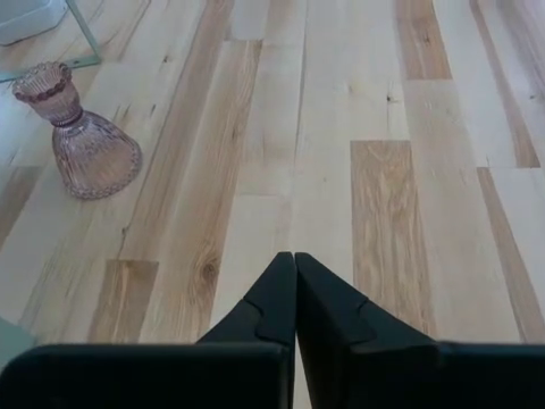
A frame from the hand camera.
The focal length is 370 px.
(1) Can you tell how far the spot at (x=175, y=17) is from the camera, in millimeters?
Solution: The depth is 459 millimeters.
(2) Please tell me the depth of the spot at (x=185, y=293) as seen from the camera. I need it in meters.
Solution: Its depth is about 0.251 meters.
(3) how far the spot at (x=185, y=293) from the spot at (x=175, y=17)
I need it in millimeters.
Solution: Close to 367 millimeters.
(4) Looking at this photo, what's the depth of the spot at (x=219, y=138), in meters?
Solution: I'd say 0.332 meters.
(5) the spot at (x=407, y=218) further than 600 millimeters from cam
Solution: No
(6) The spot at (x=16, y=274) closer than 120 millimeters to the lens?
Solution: No
